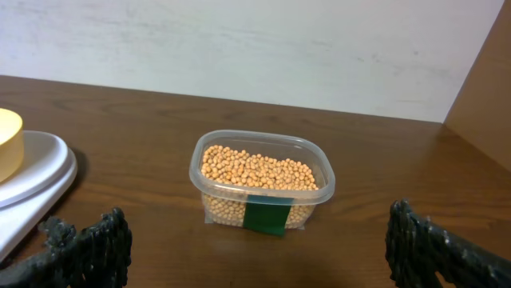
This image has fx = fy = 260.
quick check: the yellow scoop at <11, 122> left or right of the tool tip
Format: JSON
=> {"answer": "left"}
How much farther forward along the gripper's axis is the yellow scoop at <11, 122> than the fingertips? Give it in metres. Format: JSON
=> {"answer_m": 0.185}
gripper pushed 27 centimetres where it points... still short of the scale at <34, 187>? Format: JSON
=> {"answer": false}
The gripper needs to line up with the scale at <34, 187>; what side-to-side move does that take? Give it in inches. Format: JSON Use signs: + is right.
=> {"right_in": -9.0}
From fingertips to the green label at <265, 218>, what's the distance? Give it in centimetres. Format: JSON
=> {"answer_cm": 18.8}
